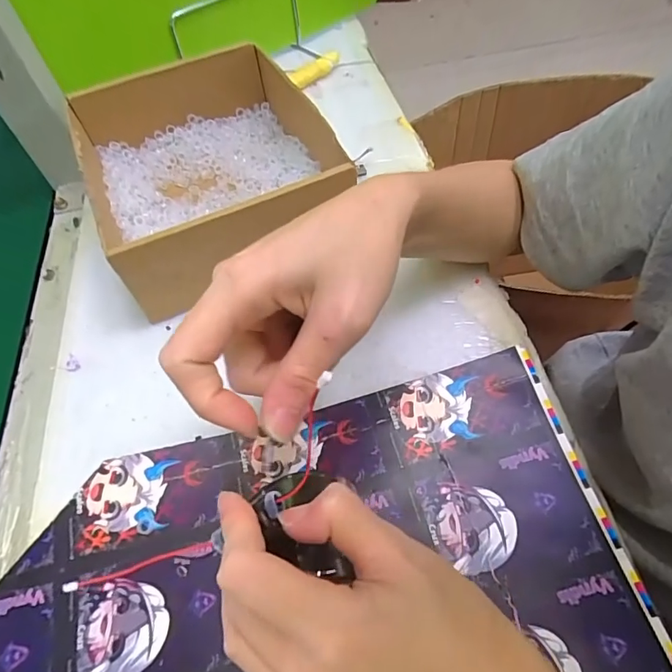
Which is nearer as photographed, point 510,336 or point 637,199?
point 637,199

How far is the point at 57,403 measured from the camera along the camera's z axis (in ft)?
1.01

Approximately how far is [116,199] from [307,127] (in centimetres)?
16.7

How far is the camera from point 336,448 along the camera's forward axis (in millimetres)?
277

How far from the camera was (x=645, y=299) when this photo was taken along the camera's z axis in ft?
0.78

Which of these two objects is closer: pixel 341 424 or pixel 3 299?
pixel 341 424

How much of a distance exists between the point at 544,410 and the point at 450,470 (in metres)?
0.06

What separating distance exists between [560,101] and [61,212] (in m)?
0.87

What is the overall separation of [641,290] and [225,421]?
210 mm

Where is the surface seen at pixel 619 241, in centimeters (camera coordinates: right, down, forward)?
(14.4, -4.8, 24.0)

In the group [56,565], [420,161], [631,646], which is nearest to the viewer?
[631,646]

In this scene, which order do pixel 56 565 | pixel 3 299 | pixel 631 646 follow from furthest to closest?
pixel 3 299 → pixel 56 565 → pixel 631 646

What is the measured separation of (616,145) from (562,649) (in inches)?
9.68

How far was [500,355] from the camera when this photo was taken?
0.922ft

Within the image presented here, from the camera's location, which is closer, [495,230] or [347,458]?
[347,458]

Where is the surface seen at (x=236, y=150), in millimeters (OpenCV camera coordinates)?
(-91, -170, 433)

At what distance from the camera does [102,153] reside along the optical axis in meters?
0.42

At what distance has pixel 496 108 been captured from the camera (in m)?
0.87

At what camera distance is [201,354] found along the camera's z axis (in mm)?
164

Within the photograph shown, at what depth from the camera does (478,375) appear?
28.1 centimetres

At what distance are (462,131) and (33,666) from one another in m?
0.94

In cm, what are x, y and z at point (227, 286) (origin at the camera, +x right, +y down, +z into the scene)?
(-3.7, -1.7, 16.4)

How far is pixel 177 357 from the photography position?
16.1 centimetres
